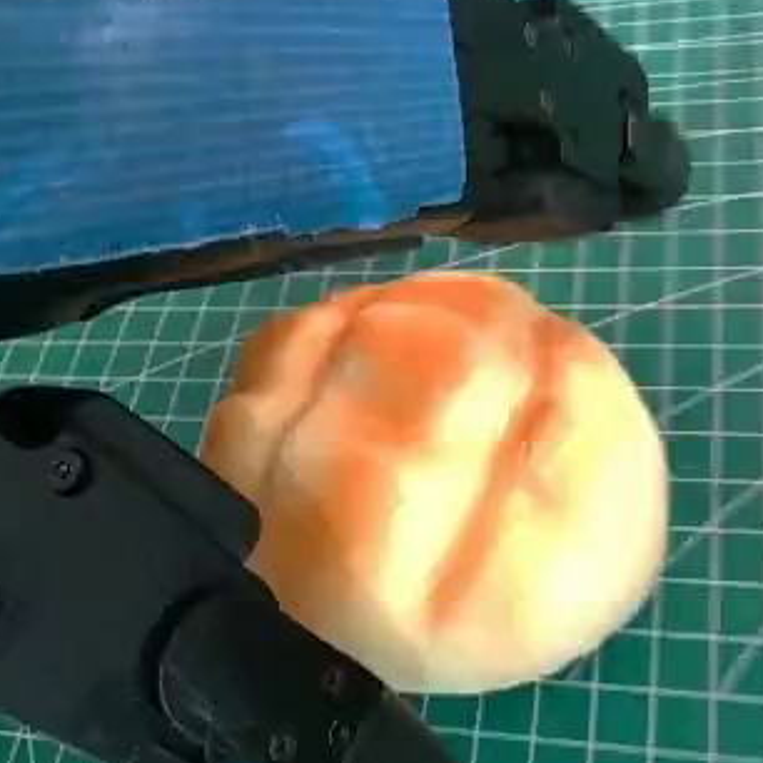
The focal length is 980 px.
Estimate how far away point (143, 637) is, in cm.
8.7
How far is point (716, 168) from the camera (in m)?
0.22
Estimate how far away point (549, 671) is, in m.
0.15
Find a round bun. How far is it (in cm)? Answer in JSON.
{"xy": [437, 482], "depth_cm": 14.2}
